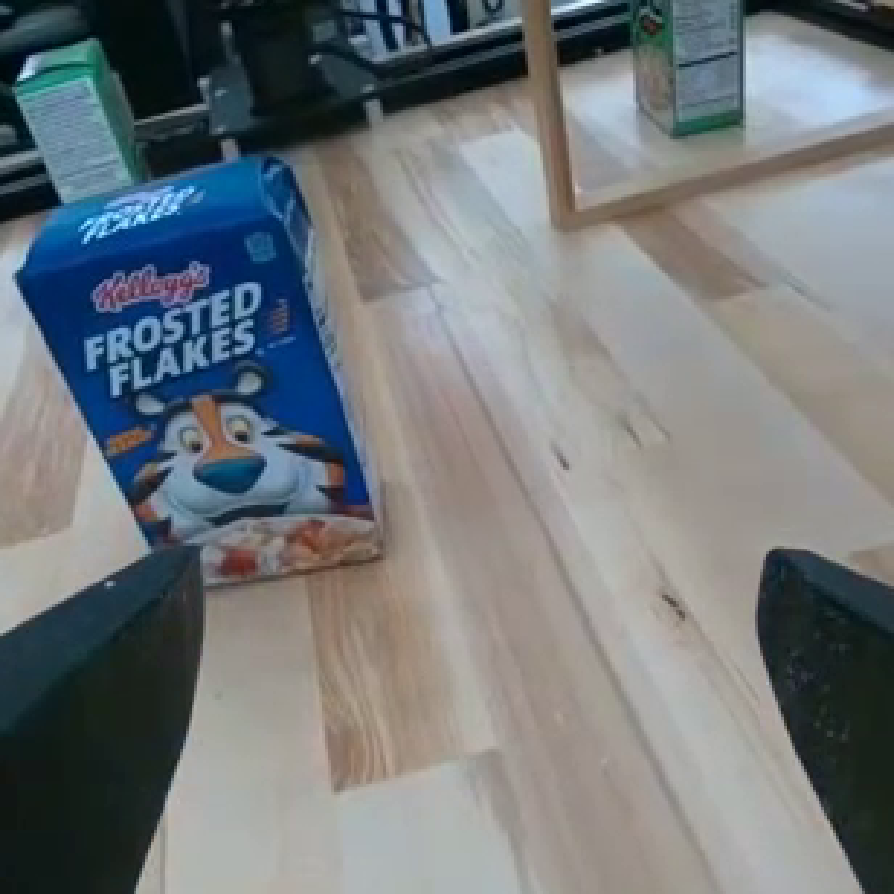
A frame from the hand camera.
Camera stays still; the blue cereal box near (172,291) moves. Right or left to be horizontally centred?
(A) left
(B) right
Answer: (B)
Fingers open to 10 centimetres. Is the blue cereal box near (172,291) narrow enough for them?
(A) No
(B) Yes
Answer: (B)
